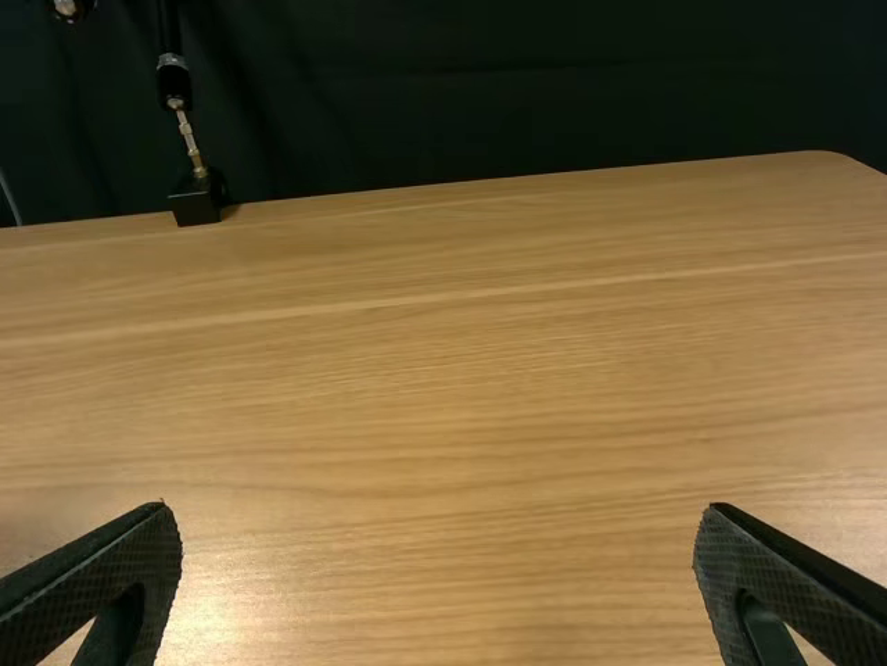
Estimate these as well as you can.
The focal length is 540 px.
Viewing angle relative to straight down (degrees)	54°
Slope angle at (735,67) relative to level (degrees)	88°
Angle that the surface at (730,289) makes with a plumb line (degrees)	90°
